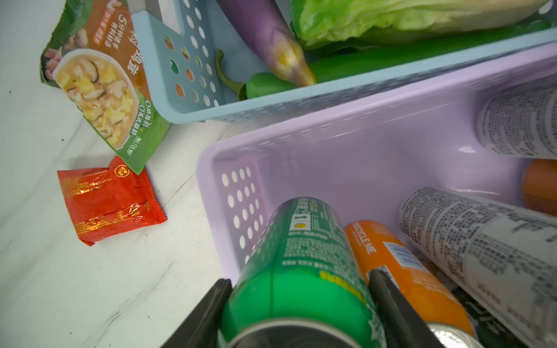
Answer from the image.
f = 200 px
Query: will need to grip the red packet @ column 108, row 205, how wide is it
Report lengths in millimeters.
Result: 86 mm
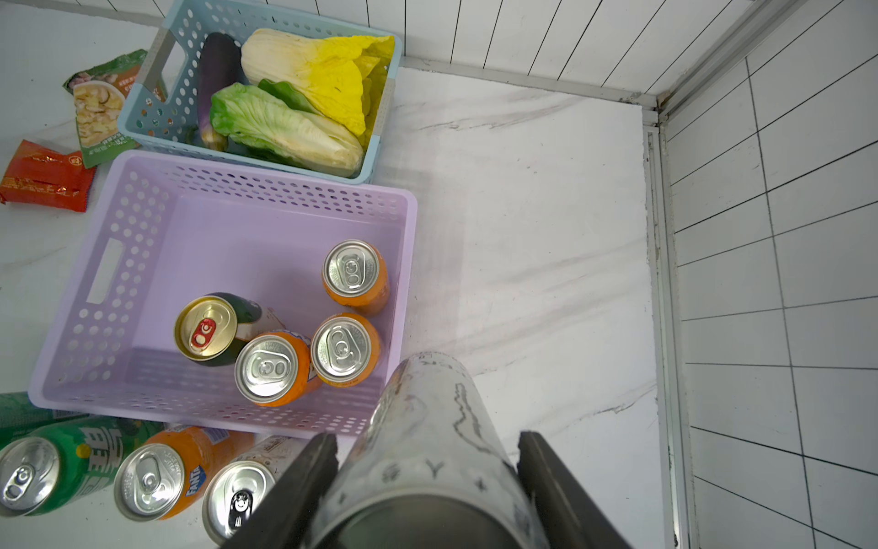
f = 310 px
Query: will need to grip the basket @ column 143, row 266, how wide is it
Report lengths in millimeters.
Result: 340 mm
